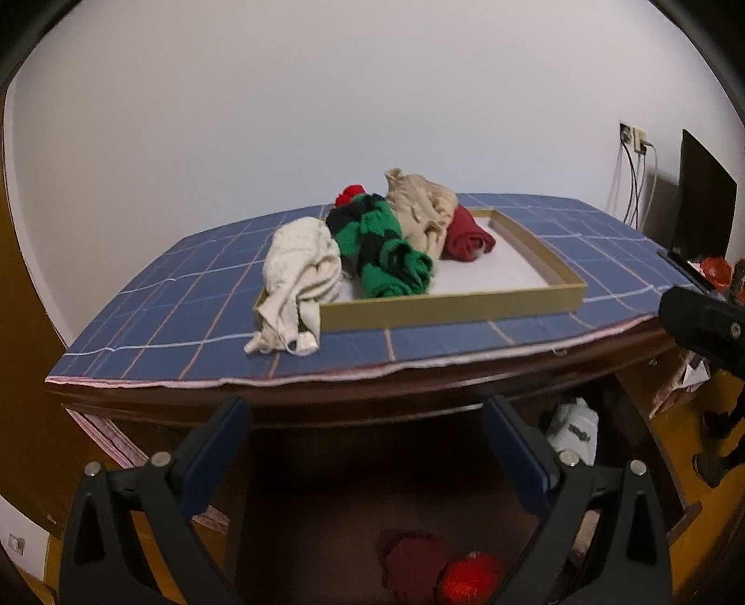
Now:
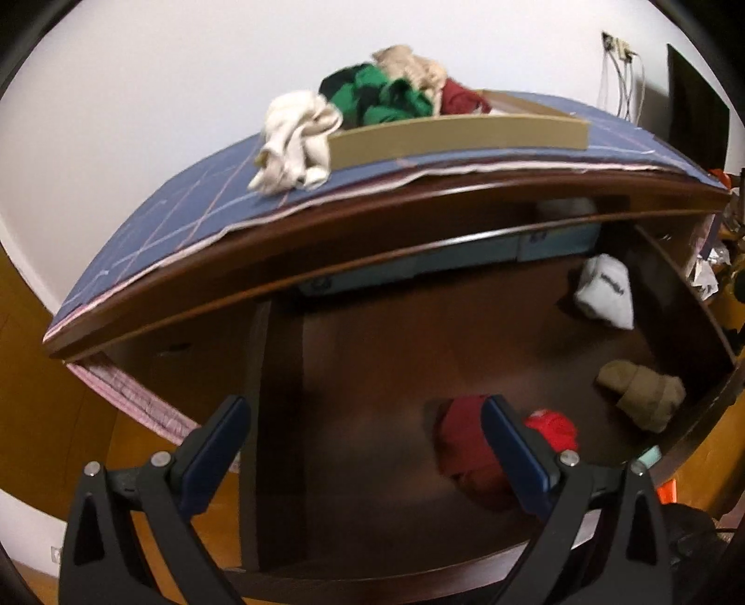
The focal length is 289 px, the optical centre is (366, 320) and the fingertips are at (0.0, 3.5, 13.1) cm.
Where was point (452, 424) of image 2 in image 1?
[397, 556]
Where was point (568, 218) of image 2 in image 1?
[544, 386]
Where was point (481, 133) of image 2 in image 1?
[471, 308]
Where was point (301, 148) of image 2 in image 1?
[296, 312]
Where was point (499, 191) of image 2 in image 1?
[475, 386]
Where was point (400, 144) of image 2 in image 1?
[390, 317]
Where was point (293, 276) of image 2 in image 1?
[280, 423]
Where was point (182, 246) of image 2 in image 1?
[184, 376]
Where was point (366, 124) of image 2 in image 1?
[362, 286]
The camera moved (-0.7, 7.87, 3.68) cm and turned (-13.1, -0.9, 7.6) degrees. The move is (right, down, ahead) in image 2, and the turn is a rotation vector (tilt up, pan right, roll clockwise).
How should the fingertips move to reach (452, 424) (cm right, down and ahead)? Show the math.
In image 1: (397, 556)
Lens distortion: too large to triangulate
Estimated depth ~ 19.5 cm
Right of the camera ~ 6.3 cm
Down from the camera ~ 7.6 cm
Offset = (right, down, depth) - fingertips = (6.3, 7.6, 19.5) - (0.0, 3.5, 13.1) = (6.3, 4.1, 6.4) cm
Between the fingers? no
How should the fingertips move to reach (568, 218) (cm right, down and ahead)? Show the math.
In image 1: (544, 386)
Lens distortion: too large to triangulate
Estimated depth ~ 19.4 cm
Right of the camera ~ 17.6 cm
Down from the camera ~ -8.9 cm
Offset = (right, down, depth) - fingertips = (17.6, -8.9, 19.4) - (0.0, 3.5, 13.1) = (17.6, -12.4, 6.3) cm
Between the fingers? no
